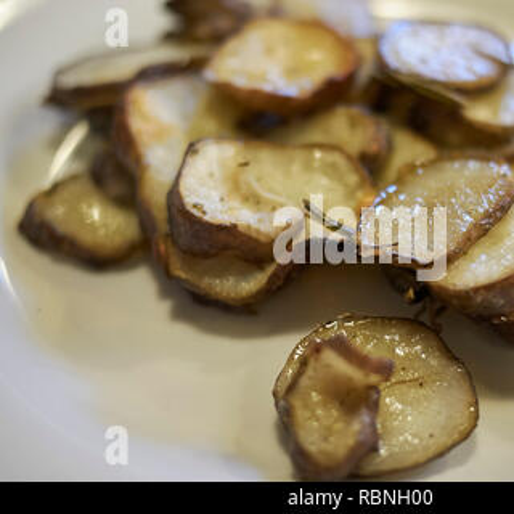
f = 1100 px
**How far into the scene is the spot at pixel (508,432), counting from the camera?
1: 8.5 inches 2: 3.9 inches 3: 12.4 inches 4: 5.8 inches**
1

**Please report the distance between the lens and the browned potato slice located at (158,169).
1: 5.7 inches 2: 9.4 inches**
2

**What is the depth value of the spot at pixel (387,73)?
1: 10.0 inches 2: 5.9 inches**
1

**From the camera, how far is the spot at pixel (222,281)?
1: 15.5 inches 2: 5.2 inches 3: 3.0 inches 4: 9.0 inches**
4

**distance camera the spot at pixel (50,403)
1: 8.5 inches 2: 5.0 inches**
1

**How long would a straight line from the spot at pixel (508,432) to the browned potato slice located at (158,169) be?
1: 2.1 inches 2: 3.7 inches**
2

